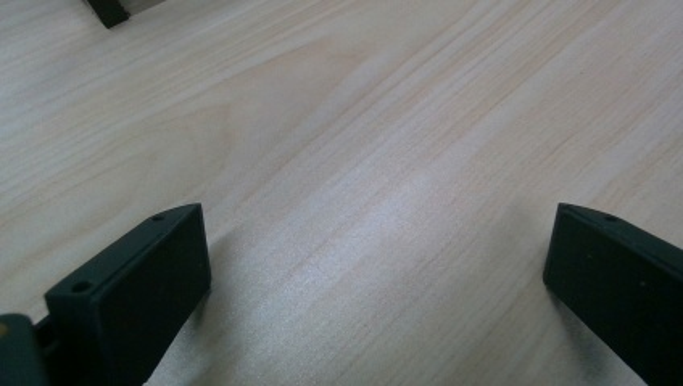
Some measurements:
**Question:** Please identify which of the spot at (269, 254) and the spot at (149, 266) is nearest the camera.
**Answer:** the spot at (149, 266)

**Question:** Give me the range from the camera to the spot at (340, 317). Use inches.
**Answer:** around 4.5 in

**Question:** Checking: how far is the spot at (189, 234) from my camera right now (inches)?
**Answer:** around 3.3 in

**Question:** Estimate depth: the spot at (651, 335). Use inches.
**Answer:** around 2.6 in

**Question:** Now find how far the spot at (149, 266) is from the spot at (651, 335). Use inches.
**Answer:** around 3.9 in

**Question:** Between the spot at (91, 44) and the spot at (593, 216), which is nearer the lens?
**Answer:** the spot at (593, 216)

